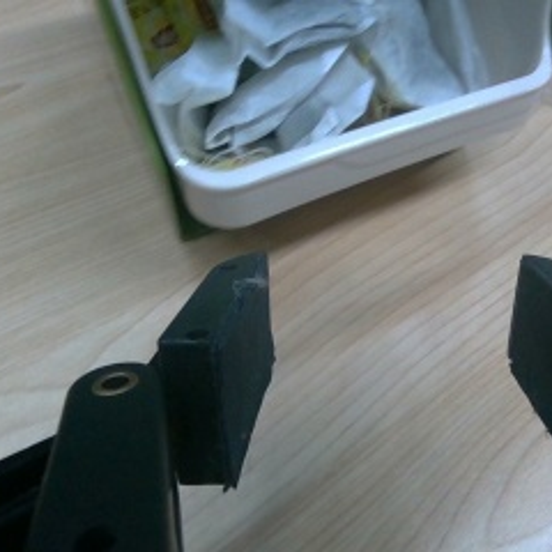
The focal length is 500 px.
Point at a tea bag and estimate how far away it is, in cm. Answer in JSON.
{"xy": [274, 28], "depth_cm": 15.5}
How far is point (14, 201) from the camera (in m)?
0.203
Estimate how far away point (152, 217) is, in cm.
20.3
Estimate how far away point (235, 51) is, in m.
0.155
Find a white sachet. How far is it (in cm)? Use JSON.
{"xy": [251, 113], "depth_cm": 16.9}
